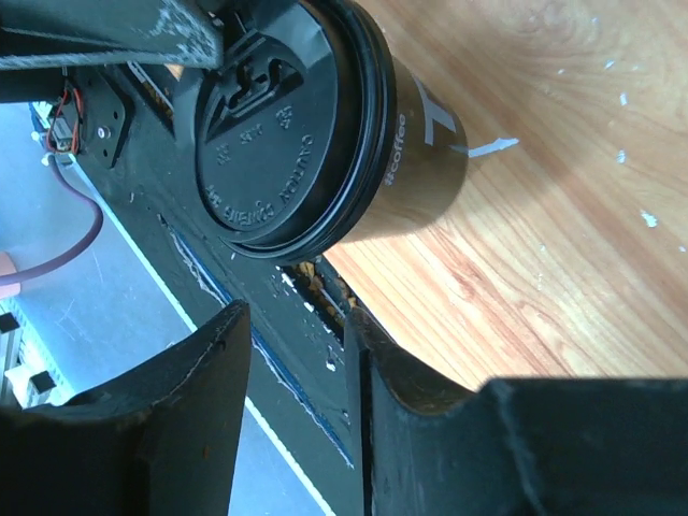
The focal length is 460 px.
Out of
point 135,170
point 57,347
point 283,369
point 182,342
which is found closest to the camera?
point 182,342

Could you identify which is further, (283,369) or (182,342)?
(283,369)

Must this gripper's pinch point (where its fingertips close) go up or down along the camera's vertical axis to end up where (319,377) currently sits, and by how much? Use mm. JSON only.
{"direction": "down", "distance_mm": 66}

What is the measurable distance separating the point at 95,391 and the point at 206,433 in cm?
2.4

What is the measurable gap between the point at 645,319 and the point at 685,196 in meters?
0.052

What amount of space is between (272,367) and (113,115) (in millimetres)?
235

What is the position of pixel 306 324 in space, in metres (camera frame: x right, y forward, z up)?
(-0.026, 0.312, -0.045)

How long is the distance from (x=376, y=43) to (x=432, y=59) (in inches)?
3.69

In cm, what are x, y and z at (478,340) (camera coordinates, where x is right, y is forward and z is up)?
(6.9, 24.1, -4.2)

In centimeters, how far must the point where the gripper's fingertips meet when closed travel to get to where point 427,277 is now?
11.6

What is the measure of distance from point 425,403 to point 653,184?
15.9 centimetres

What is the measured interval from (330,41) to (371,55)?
0.038ft

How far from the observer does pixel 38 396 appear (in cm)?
64.4

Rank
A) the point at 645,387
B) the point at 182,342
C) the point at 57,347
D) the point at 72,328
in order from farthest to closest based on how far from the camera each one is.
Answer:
the point at 57,347 → the point at 72,328 → the point at 182,342 → the point at 645,387

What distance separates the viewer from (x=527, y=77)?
0.632 feet

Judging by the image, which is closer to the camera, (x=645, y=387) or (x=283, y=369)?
(x=645, y=387)

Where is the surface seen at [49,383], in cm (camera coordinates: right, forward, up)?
(-42.9, 64.3, -18.3)

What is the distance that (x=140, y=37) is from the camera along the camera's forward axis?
0.138 meters

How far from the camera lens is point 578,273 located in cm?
20.5

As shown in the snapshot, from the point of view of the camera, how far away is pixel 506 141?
0.204m

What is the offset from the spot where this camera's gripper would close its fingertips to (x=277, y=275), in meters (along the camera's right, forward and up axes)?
(-0.030, 0.166, 0.005)

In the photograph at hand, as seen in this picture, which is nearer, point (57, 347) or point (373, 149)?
point (373, 149)

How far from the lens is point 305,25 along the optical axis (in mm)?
128

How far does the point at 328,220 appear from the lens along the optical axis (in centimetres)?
13.4

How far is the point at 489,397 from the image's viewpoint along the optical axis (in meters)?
0.035

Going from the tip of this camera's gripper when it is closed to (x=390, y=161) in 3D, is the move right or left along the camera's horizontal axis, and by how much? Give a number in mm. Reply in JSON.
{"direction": "right", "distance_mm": 29}

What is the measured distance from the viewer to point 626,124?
179 millimetres
